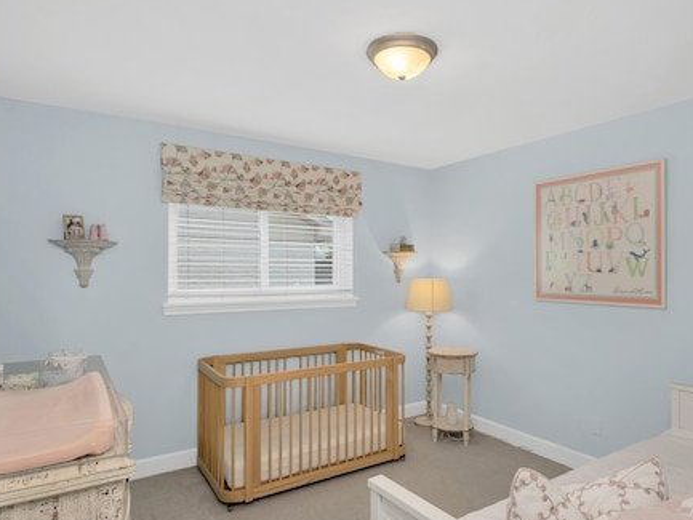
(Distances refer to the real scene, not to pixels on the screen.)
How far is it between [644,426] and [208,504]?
2.69 m

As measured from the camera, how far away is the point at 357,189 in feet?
13.1

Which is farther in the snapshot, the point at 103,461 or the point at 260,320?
the point at 260,320

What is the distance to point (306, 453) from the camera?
2961 mm

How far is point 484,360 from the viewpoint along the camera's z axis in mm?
3883

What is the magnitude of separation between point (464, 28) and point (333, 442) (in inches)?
100

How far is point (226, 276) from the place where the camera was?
3455 mm

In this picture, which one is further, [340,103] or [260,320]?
[260,320]

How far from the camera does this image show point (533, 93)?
8.43 feet

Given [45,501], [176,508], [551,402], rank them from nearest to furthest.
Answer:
[45,501], [176,508], [551,402]

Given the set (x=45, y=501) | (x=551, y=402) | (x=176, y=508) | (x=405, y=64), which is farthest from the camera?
(x=551, y=402)

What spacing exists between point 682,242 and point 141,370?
344cm

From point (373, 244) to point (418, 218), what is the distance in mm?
578

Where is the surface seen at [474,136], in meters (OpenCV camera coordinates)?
(0.96, -0.92, 3.42)

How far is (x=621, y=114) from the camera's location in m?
2.88

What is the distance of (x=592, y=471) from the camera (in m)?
1.96

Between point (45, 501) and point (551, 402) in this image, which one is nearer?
point (45, 501)

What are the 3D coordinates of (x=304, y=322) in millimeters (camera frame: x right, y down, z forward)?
(-328, 504, 3735)

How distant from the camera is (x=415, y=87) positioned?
2533mm

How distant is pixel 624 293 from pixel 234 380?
2479 mm

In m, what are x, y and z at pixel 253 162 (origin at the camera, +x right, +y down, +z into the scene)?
(-0.68, -0.72, 3.46)

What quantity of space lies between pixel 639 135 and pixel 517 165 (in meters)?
0.91

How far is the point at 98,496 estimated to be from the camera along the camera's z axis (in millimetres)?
1214
